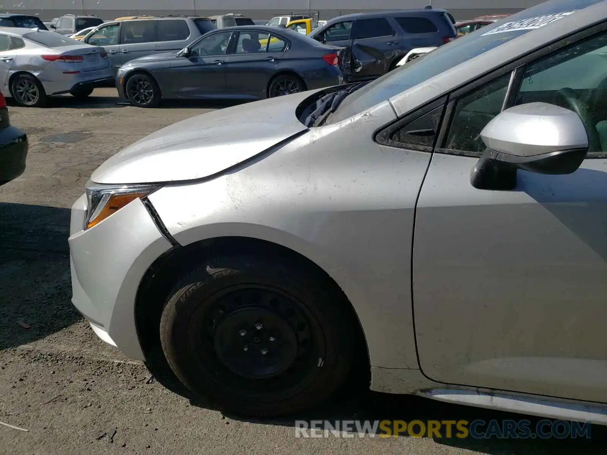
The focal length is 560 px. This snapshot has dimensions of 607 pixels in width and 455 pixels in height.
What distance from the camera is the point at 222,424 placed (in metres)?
2.43

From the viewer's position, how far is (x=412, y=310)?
78.7 inches

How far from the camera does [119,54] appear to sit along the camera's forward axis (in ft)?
41.7

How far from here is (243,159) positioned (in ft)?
7.02

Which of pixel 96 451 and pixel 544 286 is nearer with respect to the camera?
pixel 544 286

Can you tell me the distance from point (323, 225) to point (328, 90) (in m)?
1.53

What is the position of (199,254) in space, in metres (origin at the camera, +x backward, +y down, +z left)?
(-2.25, 0.11, 0.42)

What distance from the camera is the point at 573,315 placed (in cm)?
187

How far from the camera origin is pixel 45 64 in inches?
407

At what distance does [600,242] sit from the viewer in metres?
1.78

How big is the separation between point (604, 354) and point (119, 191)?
194 centimetres

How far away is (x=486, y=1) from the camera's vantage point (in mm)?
35500

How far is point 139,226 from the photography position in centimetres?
220

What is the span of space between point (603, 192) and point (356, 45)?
1126 centimetres

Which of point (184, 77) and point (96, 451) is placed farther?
point (184, 77)

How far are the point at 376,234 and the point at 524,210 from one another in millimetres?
491

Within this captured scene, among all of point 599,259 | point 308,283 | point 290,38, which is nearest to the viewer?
point 599,259

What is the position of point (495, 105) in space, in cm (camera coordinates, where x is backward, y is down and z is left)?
(-194, -42, -67)

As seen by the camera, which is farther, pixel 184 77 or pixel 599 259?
pixel 184 77

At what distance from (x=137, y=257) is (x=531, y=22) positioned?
6.01 ft

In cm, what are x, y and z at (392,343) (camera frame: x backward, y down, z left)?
(-208, 43, -33)

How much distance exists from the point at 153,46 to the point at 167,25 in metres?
0.58

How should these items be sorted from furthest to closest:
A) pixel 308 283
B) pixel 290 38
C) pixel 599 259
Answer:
pixel 290 38, pixel 308 283, pixel 599 259
